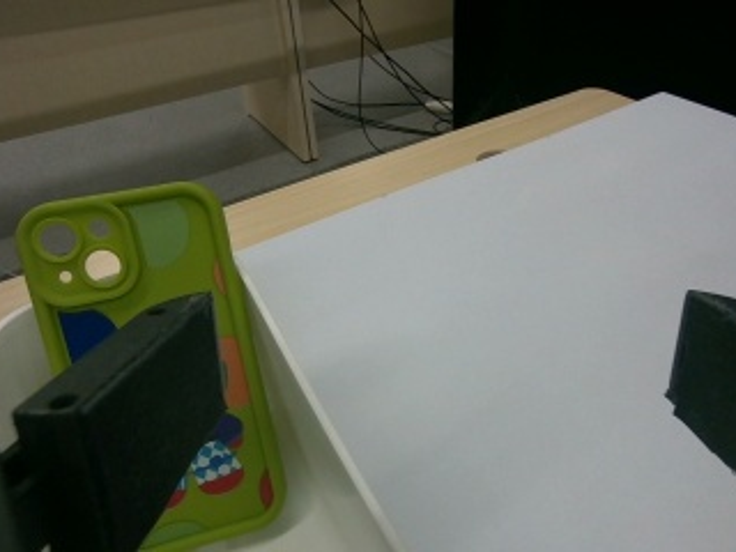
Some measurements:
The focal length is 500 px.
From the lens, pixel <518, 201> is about 41.7 centimeters away.
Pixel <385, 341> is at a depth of 30.6 centimeters.
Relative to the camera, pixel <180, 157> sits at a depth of 192.9 centimeters.
